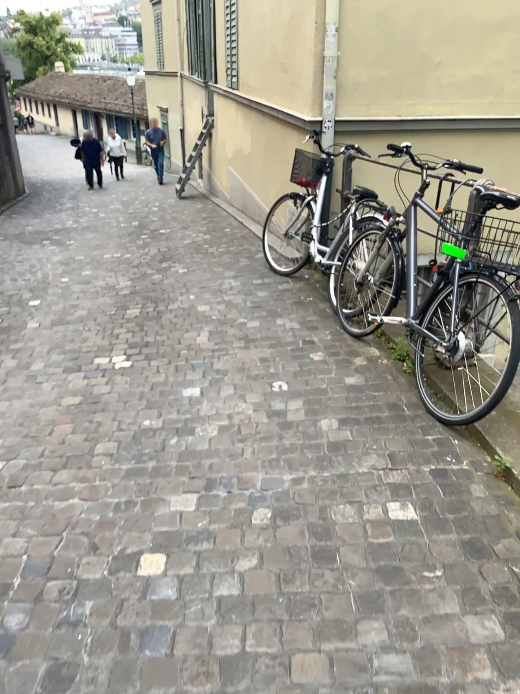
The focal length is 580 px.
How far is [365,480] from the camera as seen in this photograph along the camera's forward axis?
230 centimetres

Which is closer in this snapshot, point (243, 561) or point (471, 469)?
point (243, 561)

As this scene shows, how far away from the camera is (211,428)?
8.93 ft

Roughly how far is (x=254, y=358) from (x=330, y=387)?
0.58 m

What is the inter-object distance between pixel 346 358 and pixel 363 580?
1.71m

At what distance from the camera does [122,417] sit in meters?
2.85

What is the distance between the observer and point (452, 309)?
2783 millimetres

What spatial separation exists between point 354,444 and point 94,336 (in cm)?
209

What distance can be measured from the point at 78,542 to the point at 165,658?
1.99 feet

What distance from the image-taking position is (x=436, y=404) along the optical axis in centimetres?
282

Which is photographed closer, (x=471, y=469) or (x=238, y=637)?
(x=238, y=637)

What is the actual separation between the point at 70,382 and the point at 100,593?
1641 millimetres

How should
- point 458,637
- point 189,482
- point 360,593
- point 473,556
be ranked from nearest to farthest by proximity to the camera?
point 458,637 < point 360,593 < point 473,556 < point 189,482

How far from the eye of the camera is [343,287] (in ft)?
14.3

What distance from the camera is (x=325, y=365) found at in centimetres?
331

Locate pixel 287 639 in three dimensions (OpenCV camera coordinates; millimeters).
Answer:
(79, 846, 1637)

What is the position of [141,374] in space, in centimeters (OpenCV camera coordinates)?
(-67, 20, 331)

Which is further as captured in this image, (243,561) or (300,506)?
(300,506)

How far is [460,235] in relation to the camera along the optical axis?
2918mm

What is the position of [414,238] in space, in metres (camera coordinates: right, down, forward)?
(0.83, -0.54, 3.10)

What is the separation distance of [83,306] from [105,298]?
0.22 meters

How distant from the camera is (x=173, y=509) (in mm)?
2186

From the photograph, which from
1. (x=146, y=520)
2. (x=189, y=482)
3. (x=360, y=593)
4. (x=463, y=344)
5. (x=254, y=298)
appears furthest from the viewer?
(x=254, y=298)
